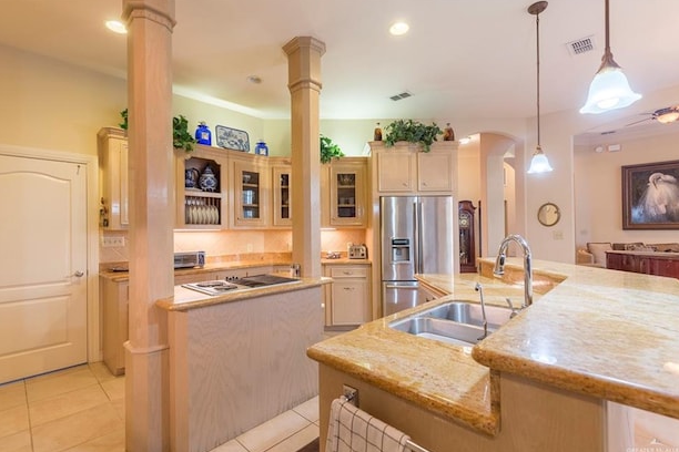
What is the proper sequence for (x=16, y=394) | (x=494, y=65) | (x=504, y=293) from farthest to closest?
(x=494, y=65)
(x=16, y=394)
(x=504, y=293)

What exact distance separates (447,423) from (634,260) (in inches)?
242

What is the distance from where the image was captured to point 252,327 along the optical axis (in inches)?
82.6

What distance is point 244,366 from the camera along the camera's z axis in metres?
2.05

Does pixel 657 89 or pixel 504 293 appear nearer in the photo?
pixel 504 293

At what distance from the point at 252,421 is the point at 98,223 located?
269 centimetres

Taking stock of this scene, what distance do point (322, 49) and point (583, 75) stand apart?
9.84ft

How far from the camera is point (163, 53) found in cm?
191

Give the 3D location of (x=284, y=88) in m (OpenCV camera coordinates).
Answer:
(-0.67, -1.68, 3.80)

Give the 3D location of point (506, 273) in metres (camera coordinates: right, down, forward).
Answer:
(1.33, 0.38, 2.50)

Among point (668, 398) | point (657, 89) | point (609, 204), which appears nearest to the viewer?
point (668, 398)

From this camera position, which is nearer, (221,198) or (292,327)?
(292,327)

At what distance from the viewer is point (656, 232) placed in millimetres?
6314

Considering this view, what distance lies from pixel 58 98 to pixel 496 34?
14.0ft

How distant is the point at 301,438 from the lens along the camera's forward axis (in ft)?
6.61

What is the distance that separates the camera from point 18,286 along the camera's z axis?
9.35 ft

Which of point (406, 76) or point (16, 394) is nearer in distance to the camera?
point (16, 394)

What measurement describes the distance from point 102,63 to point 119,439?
3.45 meters

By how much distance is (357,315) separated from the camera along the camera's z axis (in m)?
4.17

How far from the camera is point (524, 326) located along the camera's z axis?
89 centimetres

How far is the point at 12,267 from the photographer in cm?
282

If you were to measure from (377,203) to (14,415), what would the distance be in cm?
392

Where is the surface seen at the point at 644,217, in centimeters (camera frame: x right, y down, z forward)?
(620, -16, 642)
